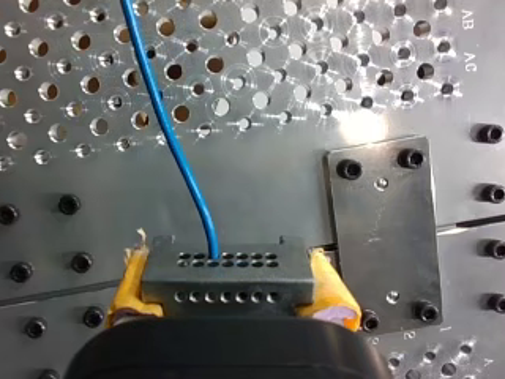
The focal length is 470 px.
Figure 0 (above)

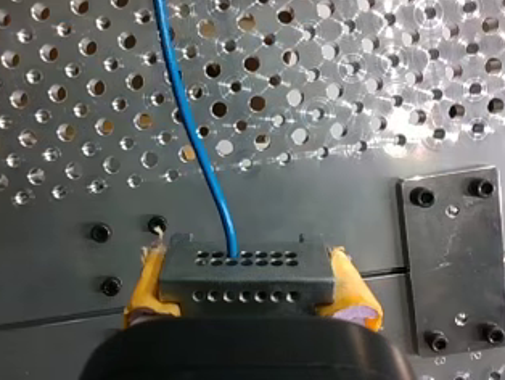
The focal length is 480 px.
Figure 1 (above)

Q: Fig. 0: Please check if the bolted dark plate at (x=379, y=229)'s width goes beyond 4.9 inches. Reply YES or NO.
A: NO
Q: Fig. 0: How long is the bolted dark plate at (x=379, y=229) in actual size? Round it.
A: 4 inches
